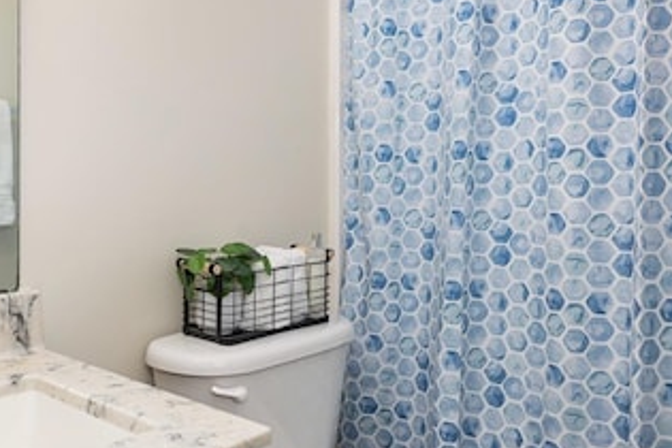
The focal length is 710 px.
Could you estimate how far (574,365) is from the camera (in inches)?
61.1

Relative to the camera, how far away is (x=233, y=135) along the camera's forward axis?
63.6 inches

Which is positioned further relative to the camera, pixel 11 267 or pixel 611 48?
pixel 611 48

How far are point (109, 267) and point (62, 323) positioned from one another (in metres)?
0.14

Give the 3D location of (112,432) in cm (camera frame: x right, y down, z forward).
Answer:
(-31, 29, 94)

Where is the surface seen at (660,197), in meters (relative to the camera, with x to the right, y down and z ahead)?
(0.61, -0.05, 1.46)

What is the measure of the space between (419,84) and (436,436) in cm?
84

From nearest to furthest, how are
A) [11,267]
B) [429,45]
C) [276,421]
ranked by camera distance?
[11,267] → [276,421] → [429,45]

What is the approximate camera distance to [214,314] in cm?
146

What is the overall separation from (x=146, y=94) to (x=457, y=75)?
71 centimetres

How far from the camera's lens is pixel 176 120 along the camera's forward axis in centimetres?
148

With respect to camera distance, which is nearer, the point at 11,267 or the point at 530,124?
the point at 11,267

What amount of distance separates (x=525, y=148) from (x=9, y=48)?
3.54 feet

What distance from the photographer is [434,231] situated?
1.74m

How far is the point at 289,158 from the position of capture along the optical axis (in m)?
1.77

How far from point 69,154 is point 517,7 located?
1.02 meters

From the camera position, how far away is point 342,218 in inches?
75.0

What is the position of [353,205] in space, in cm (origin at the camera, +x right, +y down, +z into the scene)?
(4, -5, 188)

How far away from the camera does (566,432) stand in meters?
1.57

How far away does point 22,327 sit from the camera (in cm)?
119

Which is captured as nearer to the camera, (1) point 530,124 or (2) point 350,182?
(1) point 530,124

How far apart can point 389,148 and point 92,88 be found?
0.78 meters

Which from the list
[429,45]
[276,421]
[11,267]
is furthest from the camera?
[429,45]
